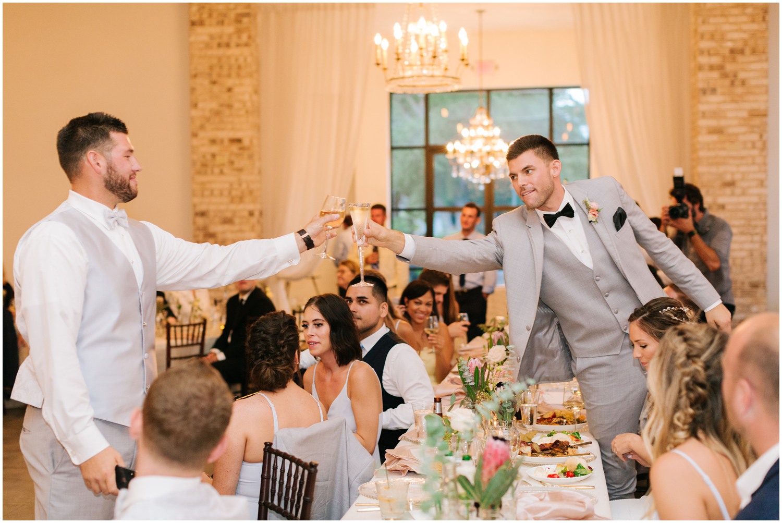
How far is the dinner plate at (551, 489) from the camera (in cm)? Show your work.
Edge pixels: (516, 493), (597, 497)
True span ≈ 24.5 cm
Apparent span = √((597 − 516)² + (497 − 493)²) = 81 px
Focal length ≈ 740 px
Distance = focal length × true span ÷ apparent span = 740 × 24.5 ÷ 81 = 223.8 cm
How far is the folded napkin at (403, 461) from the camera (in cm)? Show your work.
Edge pixels: (384, 462), (421, 462)
True span ≈ 12.3 cm
Apparent span = 421 − 384 = 37 px
Distance = focal length × true span ÷ apparent span = 740 × 12.3 ÷ 37 = 246.0 cm
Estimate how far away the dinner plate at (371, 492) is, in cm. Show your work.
Edge pixels: (358, 489), (426, 495)
True span ≈ 20.9 cm
Apparent span = √((426 − 358)² + (495 − 489)²) = 68 px
Distance = focal length × true span ÷ apparent span = 740 × 20.9 ÷ 68 = 227.4 cm
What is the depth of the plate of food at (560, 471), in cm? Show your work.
Edge pixels: (531, 478), (587, 463)
True span ≈ 18.8 cm
Apparent span = √((587 − 531)² + (478 − 463)²) = 58 px
Distance = focal length × true span ÷ apparent span = 740 × 18.8 ÷ 58 = 239.9 cm
